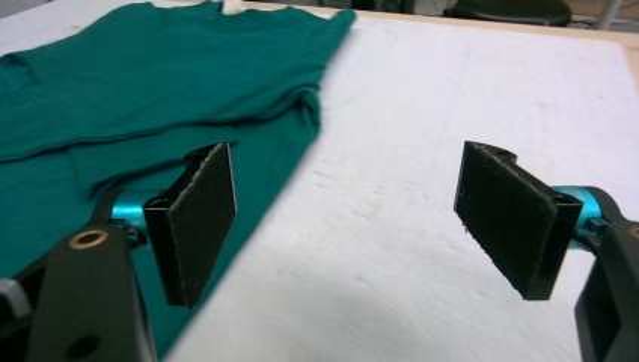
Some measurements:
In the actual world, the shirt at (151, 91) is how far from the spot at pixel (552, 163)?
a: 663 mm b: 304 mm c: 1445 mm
b: 304 mm
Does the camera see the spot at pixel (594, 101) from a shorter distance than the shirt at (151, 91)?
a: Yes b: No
a: Yes
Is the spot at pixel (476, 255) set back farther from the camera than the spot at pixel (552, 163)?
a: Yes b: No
b: No
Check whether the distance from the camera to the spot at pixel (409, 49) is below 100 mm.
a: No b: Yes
a: No
